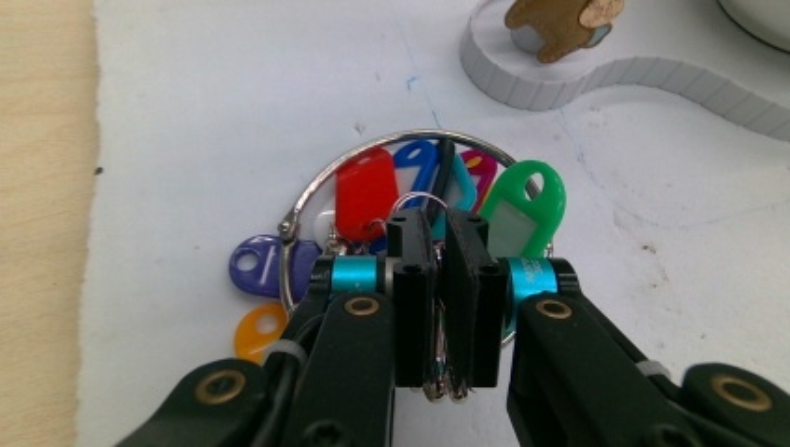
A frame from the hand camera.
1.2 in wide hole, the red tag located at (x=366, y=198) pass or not yes
